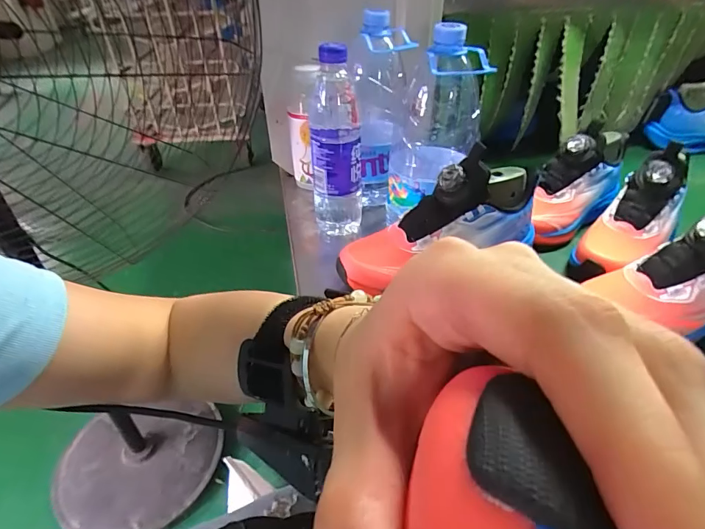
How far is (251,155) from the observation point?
2124 millimetres

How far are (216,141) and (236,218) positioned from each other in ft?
1.911

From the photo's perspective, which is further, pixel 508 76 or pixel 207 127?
pixel 207 127

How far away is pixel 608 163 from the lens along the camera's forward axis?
58.6 cm

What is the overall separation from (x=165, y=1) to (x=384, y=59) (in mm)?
1600

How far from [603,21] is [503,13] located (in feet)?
0.569

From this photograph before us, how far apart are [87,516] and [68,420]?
0.831 feet

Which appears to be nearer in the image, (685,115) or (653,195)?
(653,195)

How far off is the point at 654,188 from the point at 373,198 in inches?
14.05

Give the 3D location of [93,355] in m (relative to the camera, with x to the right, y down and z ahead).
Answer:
(-0.152, 0.053, 0.240)

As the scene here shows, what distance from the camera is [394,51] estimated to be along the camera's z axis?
0.493m

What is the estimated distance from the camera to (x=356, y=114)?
499 millimetres

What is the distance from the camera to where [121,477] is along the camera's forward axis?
0.984 m

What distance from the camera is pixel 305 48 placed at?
89.8cm

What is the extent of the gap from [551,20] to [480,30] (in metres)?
0.111

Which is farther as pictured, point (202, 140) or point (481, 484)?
point (202, 140)

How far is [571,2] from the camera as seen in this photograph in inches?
24.44

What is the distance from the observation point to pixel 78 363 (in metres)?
0.238

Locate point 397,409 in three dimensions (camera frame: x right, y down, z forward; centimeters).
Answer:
(1.1, 3.6, 10.3)

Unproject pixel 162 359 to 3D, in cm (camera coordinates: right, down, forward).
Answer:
(-12.2, 6.1, 26.3)

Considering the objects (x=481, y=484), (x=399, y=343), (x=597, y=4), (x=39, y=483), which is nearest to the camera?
(x=481, y=484)

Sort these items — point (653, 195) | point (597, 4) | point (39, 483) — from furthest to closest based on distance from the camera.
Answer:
1. point (39, 483)
2. point (597, 4)
3. point (653, 195)

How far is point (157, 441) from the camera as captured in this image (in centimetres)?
105.0
